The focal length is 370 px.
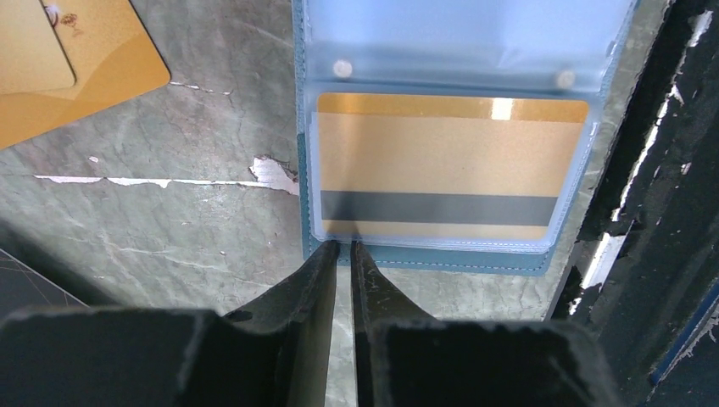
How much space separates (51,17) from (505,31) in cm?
14.0

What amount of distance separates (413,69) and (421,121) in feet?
0.06

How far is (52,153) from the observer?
5.29 inches

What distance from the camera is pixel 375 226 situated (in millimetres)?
140

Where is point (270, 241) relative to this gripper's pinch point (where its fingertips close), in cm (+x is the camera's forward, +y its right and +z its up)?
(0.5, -3.1, 0.2)

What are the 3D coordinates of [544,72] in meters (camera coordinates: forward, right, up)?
(0.117, 0.060, 0.043)

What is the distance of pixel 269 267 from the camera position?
0.529 feet

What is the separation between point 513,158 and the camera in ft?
0.41

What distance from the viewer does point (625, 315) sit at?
0.18 meters

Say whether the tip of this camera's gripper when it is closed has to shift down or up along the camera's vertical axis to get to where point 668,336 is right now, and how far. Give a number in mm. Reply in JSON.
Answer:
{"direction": "down", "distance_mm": 49}

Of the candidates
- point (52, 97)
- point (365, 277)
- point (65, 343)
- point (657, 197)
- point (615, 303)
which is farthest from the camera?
point (615, 303)

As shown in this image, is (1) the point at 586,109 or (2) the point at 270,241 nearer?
(1) the point at 586,109

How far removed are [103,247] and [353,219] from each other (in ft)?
0.36

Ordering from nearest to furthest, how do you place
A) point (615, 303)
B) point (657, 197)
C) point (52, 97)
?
point (52, 97)
point (657, 197)
point (615, 303)

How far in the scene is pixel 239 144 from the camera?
133 mm

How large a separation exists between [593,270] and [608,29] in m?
0.10

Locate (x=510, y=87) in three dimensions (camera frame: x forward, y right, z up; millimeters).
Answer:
(119, 50, 39)

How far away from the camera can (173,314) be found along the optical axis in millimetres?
34

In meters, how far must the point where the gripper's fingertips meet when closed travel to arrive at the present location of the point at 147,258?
0.09

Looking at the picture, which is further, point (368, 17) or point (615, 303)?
point (615, 303)

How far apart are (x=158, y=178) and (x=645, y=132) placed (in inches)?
7.20

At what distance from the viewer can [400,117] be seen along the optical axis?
11.8 centimetres

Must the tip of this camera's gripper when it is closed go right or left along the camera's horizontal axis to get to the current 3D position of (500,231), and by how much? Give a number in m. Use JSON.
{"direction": "right", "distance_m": 0.060}

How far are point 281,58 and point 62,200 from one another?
106 millimetres

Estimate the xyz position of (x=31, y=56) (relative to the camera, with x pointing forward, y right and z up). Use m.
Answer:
(0.117, -0.105, 0.048)

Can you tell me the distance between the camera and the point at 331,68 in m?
0.12

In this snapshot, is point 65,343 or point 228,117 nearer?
point 65,343
